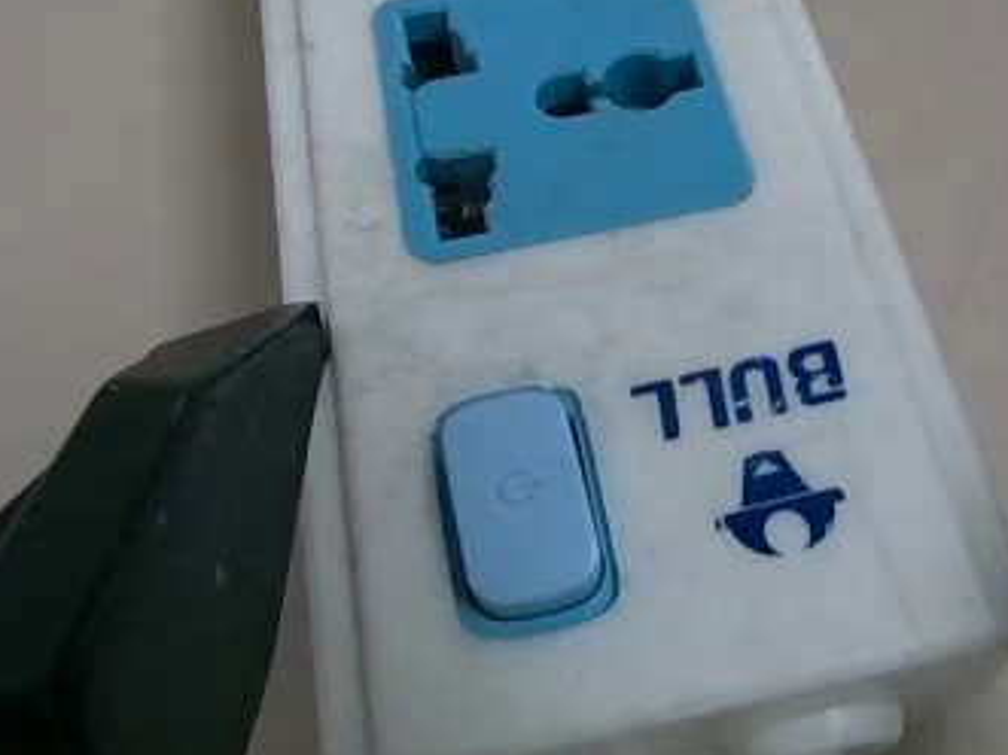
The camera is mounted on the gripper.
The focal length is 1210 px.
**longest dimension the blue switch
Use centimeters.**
2.0

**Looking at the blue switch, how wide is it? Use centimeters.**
1.3

